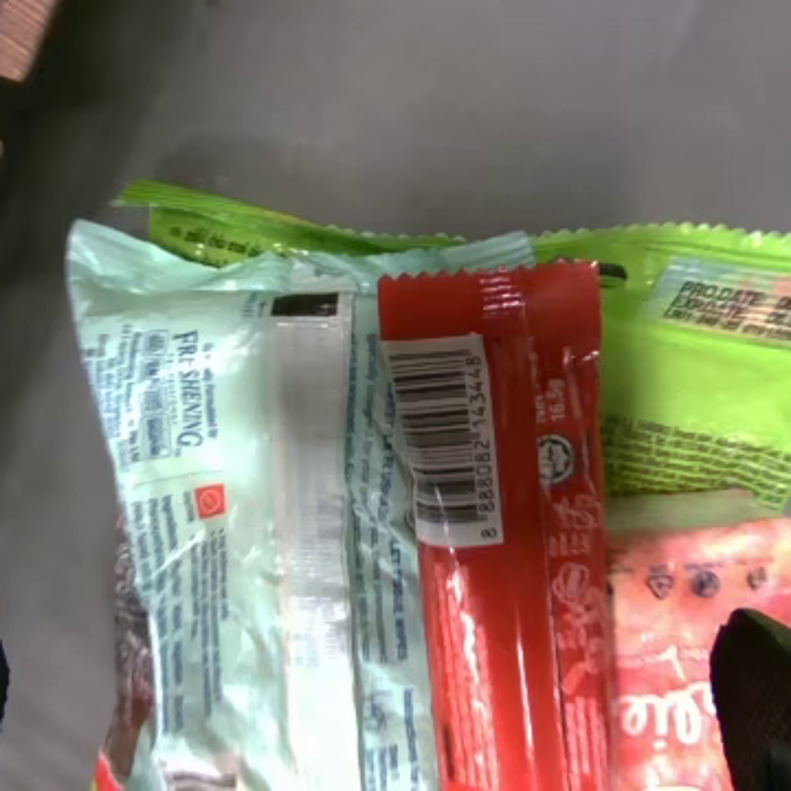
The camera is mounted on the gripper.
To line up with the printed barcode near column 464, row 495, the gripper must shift right.
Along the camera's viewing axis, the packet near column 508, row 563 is 11.2 centimeters out.
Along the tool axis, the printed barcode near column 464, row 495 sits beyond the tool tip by 2.3 centimeters.
